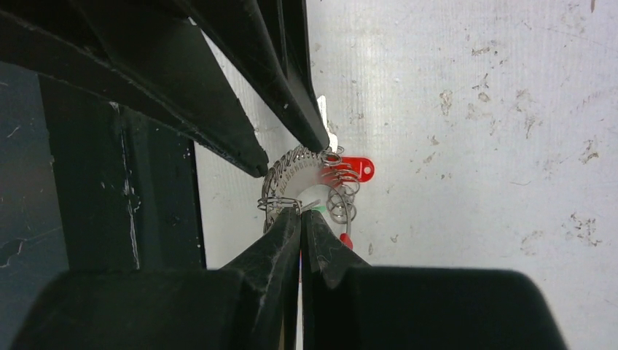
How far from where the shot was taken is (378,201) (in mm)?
288

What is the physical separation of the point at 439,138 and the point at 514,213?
97 millimetres

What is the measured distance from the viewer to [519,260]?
28.9 centimetres

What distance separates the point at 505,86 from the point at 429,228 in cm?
13.9

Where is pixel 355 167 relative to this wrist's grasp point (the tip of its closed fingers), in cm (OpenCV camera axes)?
(4.6, -2.5, 13.4)

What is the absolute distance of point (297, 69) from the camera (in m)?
0.13

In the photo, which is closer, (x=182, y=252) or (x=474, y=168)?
(x=474, y=168)

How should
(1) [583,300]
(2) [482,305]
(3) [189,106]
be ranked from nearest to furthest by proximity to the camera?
1. (2) [482,305]
2. (3) [189,106]
3. (1) [583,300]

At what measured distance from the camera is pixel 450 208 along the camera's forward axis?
285 millimetres

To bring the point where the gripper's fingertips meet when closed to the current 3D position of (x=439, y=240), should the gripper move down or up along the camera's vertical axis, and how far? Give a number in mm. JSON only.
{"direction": "down", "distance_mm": 43}

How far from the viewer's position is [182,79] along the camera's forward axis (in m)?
0.11

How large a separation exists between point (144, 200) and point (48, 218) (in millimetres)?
100

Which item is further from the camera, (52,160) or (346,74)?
(52,160)

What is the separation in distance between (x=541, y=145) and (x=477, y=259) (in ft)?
0.38

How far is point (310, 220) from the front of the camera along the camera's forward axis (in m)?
0.12

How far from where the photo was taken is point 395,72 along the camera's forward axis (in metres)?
0.27

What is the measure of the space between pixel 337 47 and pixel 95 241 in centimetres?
29.1

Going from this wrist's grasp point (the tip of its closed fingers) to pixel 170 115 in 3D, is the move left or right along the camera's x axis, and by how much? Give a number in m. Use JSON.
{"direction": "left", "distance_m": 0.044}

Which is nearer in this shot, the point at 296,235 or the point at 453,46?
the point at 296,235

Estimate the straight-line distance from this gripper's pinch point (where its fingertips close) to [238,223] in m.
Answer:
0.16

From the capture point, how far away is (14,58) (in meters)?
0.08

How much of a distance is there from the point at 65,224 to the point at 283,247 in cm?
31.0

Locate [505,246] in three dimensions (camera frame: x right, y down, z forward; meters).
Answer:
(0.182, 0.066, 0.288)

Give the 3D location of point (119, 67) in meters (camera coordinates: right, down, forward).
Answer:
(-0.054, -0.031, 0.091)

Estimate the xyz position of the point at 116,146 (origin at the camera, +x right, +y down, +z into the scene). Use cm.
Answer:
(-17.5, -2.5, 29.0)

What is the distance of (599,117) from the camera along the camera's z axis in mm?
269

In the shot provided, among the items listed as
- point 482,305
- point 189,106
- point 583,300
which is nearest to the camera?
point 482,305
